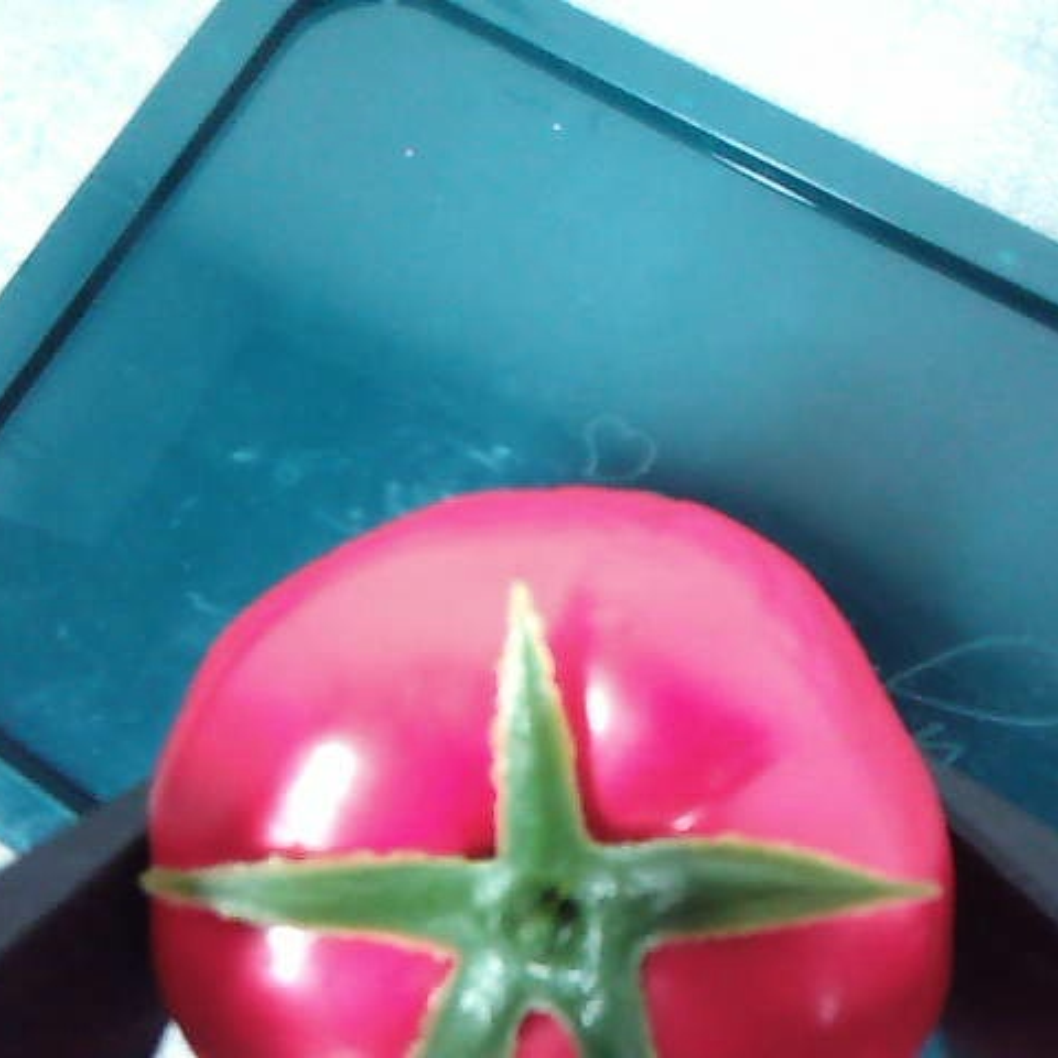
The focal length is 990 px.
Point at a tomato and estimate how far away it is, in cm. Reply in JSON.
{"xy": [732, 726], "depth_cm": 7.4}
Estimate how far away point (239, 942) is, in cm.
7.2
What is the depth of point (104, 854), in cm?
9.0
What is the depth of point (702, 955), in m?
0.070
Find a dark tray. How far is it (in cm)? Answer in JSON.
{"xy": [404, 254], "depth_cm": 16.1}
